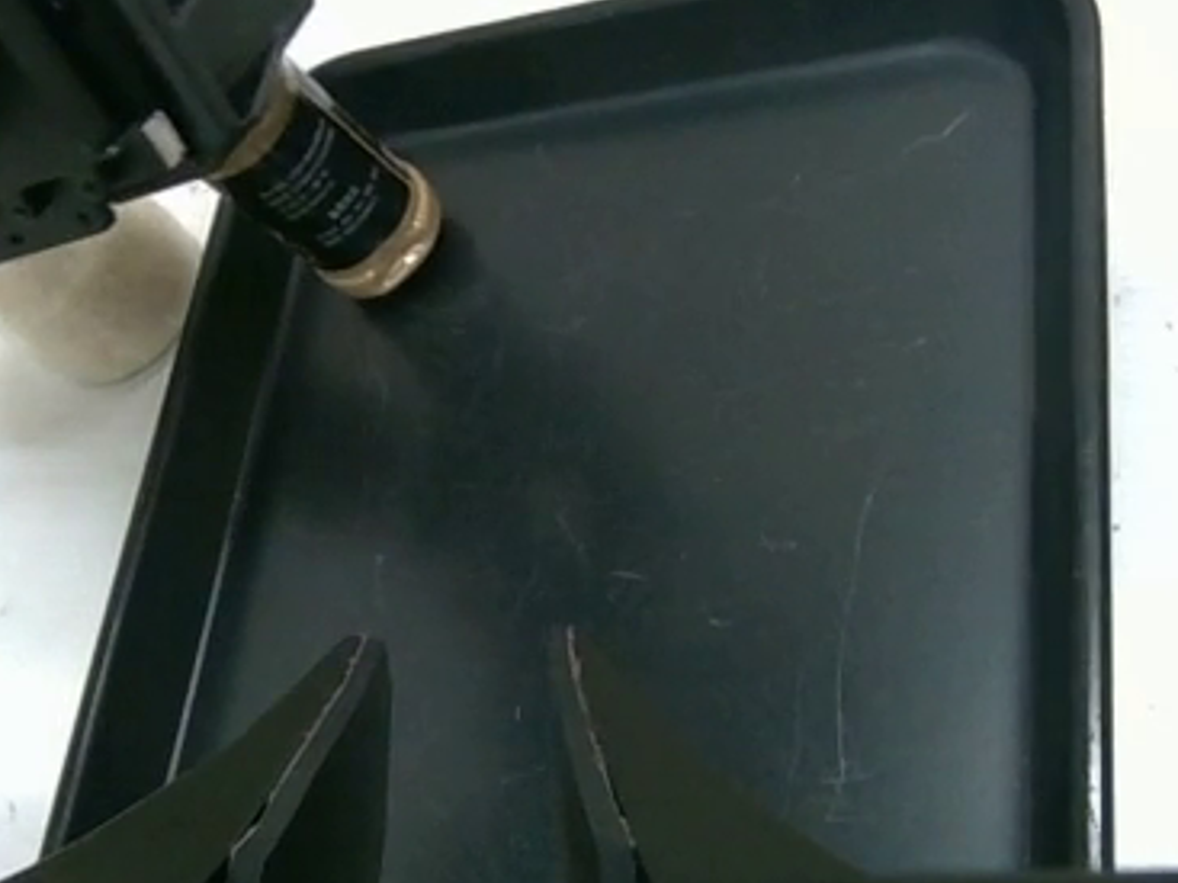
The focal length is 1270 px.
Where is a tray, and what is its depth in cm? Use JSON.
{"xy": [730, 393], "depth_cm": 30.5}
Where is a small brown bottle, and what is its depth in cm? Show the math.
Pixel: (351, 207)
Edges: (286, 243), (374, 141)
Size in pixels = sqrt((374 - 286)**2 + (243 - 141)**2) = 135 px
Physical size ~ 3.5 cm
Distance = focal length * physical size / size in pixels = 1270 * 3.5 / 135 = 32.9 cm
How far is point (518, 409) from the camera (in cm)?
33.0
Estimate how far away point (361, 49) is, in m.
0.376
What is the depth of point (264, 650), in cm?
33.6
